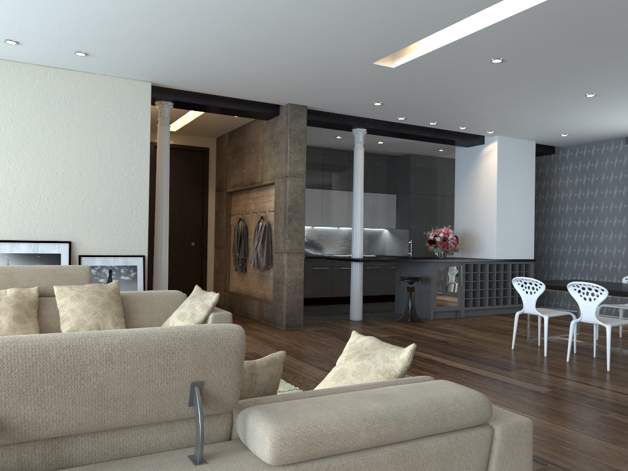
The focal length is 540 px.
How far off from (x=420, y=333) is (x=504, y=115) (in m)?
3.28

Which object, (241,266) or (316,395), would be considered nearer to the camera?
(316,395)

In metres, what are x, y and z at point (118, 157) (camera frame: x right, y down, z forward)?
(-2.21, -0.88, 6.13)

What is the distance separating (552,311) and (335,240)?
18.1 ft

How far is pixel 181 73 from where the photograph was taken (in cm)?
598

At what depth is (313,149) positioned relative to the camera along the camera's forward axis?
1042 centimetres

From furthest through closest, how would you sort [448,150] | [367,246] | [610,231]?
[367,246]
[448,150]
[610,231]

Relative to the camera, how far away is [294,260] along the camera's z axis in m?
7.20

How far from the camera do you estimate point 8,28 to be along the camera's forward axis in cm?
476

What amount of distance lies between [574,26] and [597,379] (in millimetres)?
3049

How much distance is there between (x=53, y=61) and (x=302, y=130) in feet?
9.98

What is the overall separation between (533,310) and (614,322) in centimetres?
81

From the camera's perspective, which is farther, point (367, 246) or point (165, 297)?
point (367, 246)

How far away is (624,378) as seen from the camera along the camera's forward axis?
192 inches

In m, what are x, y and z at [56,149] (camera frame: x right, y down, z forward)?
(-2.76, -0.92, 5.83)

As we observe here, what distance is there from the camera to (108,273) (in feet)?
19.8

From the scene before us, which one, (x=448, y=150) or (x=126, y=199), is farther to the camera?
(x=448, y=150)

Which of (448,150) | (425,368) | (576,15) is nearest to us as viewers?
(576,15)

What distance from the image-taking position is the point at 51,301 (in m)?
4.39

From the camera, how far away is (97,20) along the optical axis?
4546 mm

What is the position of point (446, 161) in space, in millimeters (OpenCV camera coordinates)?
(2791, -1561, 11485)

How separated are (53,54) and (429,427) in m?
5.34

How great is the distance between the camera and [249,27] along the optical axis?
183 inches
